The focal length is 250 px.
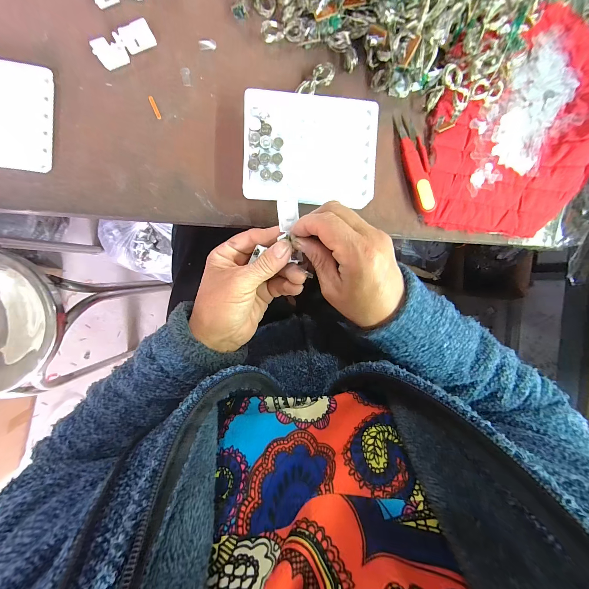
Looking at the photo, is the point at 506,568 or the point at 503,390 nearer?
the point at 506,568

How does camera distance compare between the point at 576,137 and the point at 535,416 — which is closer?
the point at 535,416

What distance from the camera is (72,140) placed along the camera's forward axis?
0.241 metres

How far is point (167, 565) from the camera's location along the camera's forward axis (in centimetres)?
11.1

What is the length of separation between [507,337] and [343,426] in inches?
48.02

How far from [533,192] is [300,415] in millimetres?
378

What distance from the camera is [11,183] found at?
0.236 meters

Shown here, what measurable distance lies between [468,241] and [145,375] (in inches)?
14.96

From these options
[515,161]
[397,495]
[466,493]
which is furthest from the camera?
[515,161]

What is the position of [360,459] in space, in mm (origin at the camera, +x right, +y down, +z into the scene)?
(46, 115, 173)

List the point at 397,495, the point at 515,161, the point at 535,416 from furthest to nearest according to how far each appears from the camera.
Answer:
the point at 515,161, the point at 535,416, the point at 397,495

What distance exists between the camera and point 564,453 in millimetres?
185

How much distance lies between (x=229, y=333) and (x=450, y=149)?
1.038 ft

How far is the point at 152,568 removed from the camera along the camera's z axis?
10.7 centimetres

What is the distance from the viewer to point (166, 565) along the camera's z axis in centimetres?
11.0

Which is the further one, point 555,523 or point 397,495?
point 397,495

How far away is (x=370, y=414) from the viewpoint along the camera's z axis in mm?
210

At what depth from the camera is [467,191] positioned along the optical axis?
0.291 m

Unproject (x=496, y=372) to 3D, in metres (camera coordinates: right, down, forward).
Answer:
(0.192, 0.075, 0.236)

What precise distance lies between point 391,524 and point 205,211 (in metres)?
0.294

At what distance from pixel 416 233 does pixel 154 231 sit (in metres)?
0.650

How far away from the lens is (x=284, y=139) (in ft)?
0.803

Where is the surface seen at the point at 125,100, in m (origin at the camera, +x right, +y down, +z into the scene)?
(-0.168, -0.191, 0.245)
